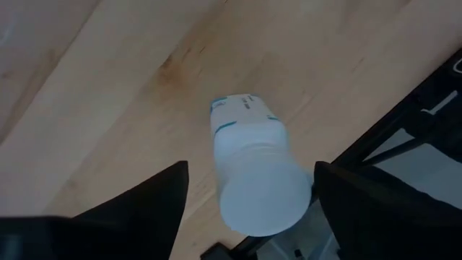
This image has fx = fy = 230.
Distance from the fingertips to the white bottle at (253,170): 1.7 centimeters.
